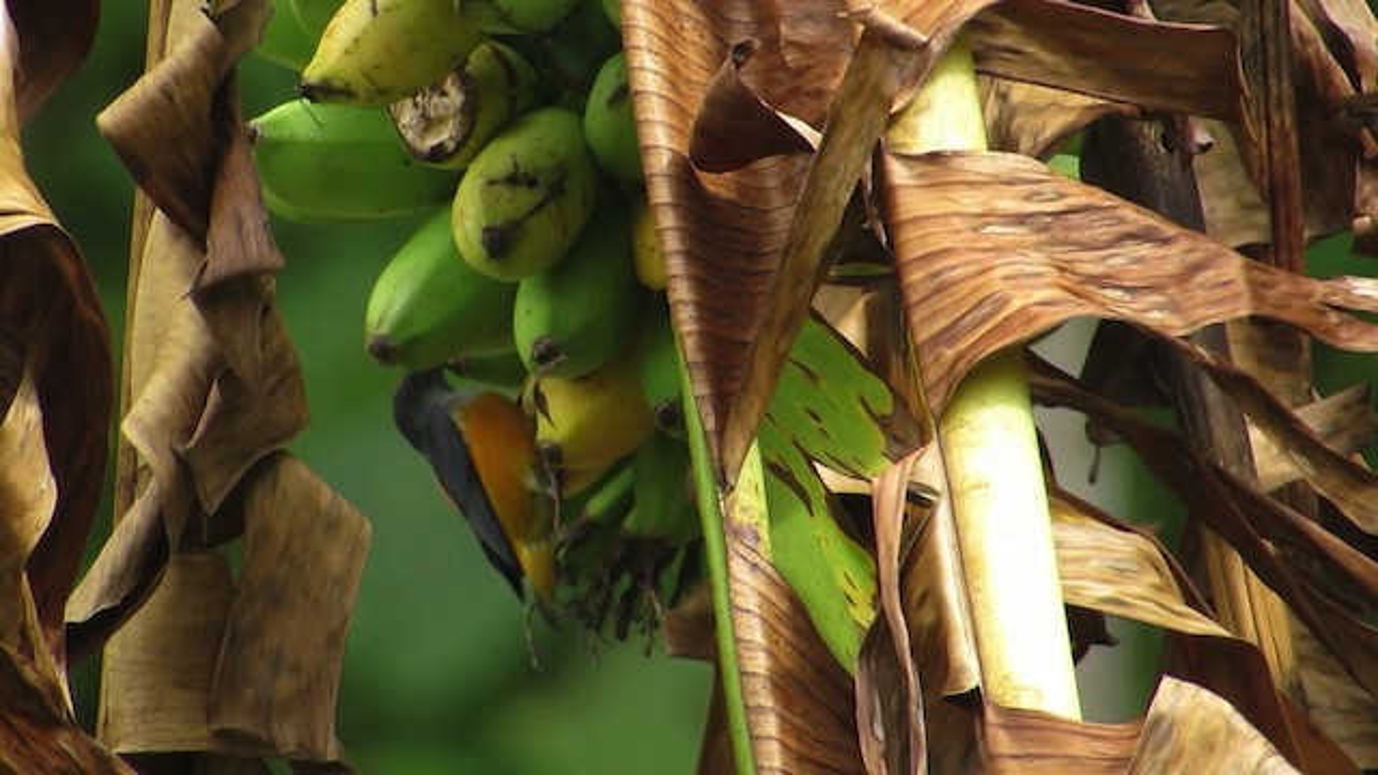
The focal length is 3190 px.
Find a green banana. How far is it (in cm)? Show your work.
Position in the image: (339, 166)
Edges: (250, 143), (453, 192)
Size in pixels = √((453 − 250)² + (192 − 143)²) = 209 px
True size ≈ 7.5 cm
Depth = focal length × true size ÷ size in pixels = 3190 × 7.5 ÷ 209 = 114.5 cm
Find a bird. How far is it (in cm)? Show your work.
Position in the image: (487, 474)
Edges: (425, 371), (554, 612)
Size in pixels = √((554 − 425)² + (612 − 371)²) = 273 px
True size ≈ 10.1 cm
Depth = focal length × true size ÷ size in pixels = 3190 × 10.1 ÷ 273 = 118.0 cm
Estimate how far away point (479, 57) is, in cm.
111.2
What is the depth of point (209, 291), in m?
0.909
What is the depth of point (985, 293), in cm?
81.8
